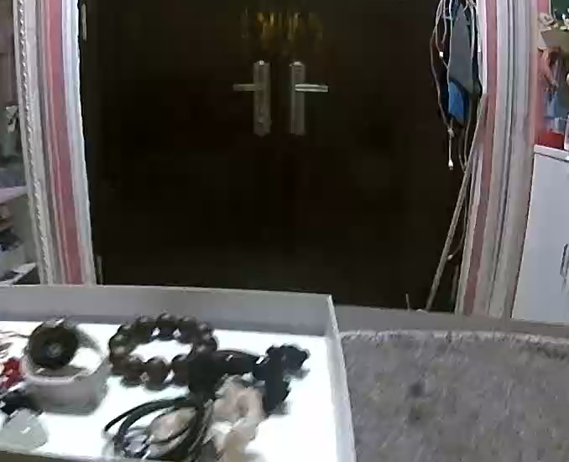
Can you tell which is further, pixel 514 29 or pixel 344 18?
pixel 344 18

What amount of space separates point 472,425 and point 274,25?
1.709 metres

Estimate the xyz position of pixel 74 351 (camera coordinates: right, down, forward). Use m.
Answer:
(-0.162, 0.089, 0.366)

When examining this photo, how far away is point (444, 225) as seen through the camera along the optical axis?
1.937 meters

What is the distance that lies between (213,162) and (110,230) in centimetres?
48.8

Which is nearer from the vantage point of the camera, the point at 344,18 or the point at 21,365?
the point at 21,365

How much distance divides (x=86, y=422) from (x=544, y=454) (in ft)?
1.046

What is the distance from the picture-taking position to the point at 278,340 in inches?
17.31

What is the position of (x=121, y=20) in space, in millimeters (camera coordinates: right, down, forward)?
(-568, -823, 1770)

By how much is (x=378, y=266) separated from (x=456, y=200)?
403 millimetres

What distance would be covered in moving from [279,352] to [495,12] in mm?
1735

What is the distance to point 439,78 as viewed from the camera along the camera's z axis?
181.7 centimetres

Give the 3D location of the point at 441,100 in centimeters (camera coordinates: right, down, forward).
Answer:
(58.4, -50.8, 183.2)

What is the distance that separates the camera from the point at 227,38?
1.794 meters

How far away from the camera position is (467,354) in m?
0.439

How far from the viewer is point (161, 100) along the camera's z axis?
1843 mm

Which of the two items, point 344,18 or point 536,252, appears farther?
point 344,18

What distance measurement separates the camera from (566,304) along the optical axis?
51.27 inches

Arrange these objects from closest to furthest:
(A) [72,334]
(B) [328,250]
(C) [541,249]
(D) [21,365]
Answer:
(D) [21,365] → (A) [72,334] → (C) [541,249] → (B) [328,250]

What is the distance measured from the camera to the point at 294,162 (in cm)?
189.4

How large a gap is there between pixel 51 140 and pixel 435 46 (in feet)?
4.555

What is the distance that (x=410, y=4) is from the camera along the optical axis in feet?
5.784

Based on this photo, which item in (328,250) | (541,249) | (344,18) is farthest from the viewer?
(328,250)
